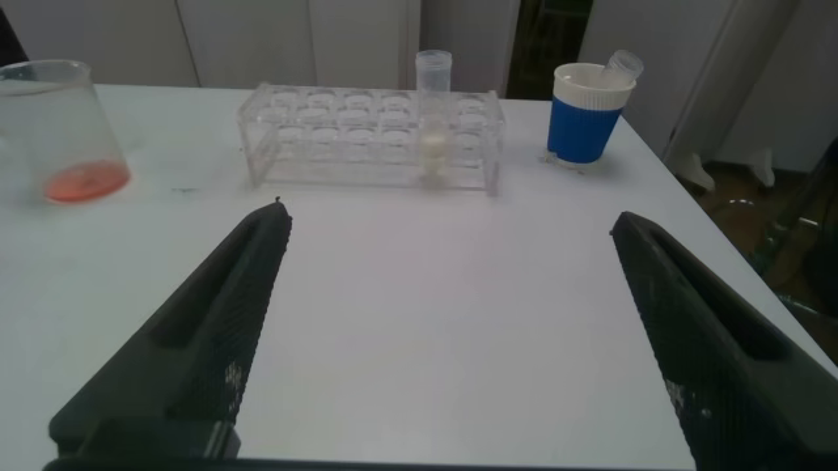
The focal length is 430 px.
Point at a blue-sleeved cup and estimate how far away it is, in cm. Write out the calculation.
Location: (589, 105)
Opposite edges: (556, 160), (601, 65)
Size in the image = √((601 − 556)² + (160 − 65)²) = 105 px
Physical size ≈ 10.5 cm
Depth = focal length × physical size ÷ size in the image = 430 × 10.5 ÷ 105 = 43.0 cm
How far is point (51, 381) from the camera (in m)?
0.250
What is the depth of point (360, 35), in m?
1.117
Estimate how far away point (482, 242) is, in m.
0.360
